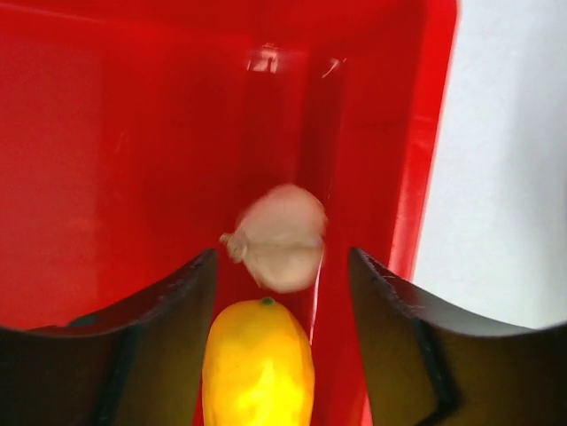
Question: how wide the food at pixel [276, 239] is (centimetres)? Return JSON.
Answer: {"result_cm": 4.9}

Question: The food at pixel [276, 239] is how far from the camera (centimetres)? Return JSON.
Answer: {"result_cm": 16.7}

